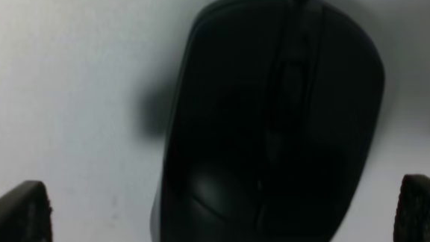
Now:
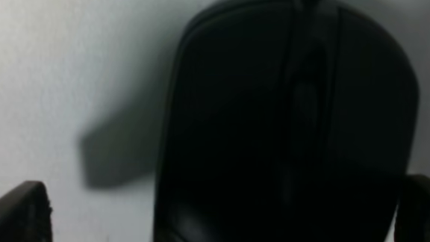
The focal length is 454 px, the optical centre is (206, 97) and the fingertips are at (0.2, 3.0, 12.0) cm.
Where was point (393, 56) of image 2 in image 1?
[366, 48]
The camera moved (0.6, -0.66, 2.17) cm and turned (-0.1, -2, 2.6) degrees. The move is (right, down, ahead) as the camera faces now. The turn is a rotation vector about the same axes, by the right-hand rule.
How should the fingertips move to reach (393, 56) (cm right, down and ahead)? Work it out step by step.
In image 1: (366, 48)
Lens distortion: small
Without the rotation = (366, 48) rotated by (0.1, 2, -2.6) degrees = (382, 39)
Shift in y = 39 - 56 = -17 px
Pixels from centre = 39 - 97 = -58 px
Depth = (focal length · move down - pixels from centre · move ahead) / shift = (454 · (-0.66) - (-58) · 2.17) / (-17) = (-299.64 - (-125.86)) / (-17) = -173.78 / (-17) = 10.2 cm
Right of the camera = (x - centre x) · depth / focal length = (393 - 206) · 10.2 / 454 = 4.2 cm
Down from the camera = (y - centre y) · depth / focal length = (56 - 97) · 10.2 / 454 = -0.9 cm
Offset = (right, down, depth) - fingertips = (4.2, -0.9, 10.2) - (0.2, 3.0, 12.0) = (4.0, -3.9, -1.8) cm
If I closed now, would that point be between the fingertips? no
